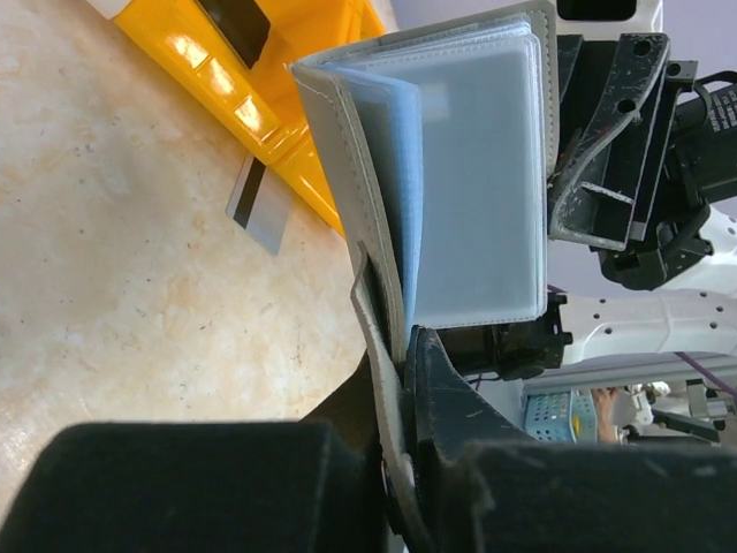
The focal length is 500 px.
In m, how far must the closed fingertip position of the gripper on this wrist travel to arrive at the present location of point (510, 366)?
0.41

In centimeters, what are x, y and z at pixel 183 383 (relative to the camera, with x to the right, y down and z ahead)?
(-10.3, 6.0, 28.7)

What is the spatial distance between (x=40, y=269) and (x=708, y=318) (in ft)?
1.77

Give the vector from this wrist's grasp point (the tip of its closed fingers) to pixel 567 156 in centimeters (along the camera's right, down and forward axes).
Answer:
(7.0, -6.9, 4.9)

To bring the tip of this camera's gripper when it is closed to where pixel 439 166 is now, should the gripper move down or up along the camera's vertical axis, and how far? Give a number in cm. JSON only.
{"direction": "up", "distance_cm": 4.4}

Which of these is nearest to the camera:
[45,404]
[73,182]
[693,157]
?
[45,404]

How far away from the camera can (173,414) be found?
0.909 ft

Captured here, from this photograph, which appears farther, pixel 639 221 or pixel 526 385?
pixel 526 385

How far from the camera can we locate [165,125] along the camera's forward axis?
31.1cm

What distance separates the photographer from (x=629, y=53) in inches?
8.62

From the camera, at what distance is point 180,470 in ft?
0.11

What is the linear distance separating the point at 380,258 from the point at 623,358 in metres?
0.86

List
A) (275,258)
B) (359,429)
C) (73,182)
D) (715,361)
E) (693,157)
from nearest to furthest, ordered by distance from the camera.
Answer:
(359,429) < (73,182) < (693,157) < (275,258) < (715,361)

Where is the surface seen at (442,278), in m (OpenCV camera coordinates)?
(0.018, 0.000, 0.119)

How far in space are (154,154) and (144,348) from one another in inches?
4.45

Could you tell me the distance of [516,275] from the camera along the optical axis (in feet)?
0.39

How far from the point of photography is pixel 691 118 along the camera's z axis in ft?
0.92

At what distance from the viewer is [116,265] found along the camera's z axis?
0.872 ft

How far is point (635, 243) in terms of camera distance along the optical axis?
33.6 centimetres

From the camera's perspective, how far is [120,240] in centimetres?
27.0

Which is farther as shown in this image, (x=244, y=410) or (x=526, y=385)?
(x=526, y=385)

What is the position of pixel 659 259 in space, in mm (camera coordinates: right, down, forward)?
(205, -12, 334)

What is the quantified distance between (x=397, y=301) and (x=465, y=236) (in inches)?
0.95

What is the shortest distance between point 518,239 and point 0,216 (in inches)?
8.72

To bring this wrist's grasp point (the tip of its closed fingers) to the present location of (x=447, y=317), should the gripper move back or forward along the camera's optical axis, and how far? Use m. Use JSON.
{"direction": "back", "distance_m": 0.025}

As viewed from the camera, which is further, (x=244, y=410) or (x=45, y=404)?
(x=244, y=410)

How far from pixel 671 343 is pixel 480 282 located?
46.5 centimetres
